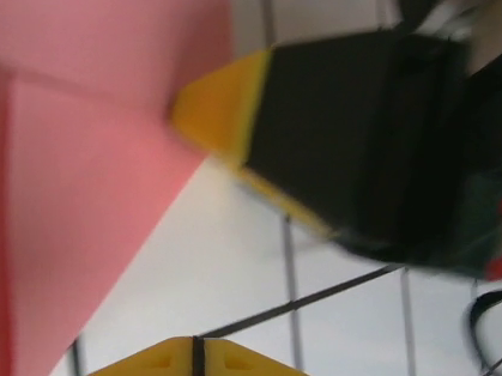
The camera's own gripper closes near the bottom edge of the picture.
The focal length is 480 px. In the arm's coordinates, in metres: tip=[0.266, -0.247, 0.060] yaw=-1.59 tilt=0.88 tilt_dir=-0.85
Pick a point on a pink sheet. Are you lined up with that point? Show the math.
Pink sheet: at (102, 1)
Where the gripper would land if it went straight down: (68, 321)
Offset right in the image ~ 0.008 m
Offset up in the image ~ 0.097 m
Image right, in the arm's axes = (cos(yaw), sin(yaw)) = (cos(-1.59), sin(-1.59)) = (-0.019, -1.000)
Image up, in the arm's axes = (-sin(yaw), cos(yaw)) = (1.000, -0.019)
Move = offset right * image right + offset up * image up = 0.008 * (-0.019, -1.000) + 0.097 * (1.000, -0.019) = (0.097, -0.010) m
Goal = tip + move = (0.266, -0.247) + (0.097, -0.010) = (0.363, -0.257) m
Length of the move = sqrt(0.097**2 + (-0.010)**2) = 0.098 m
Lined up (within 0.02 m)? 0.098 >= 0.02, so no
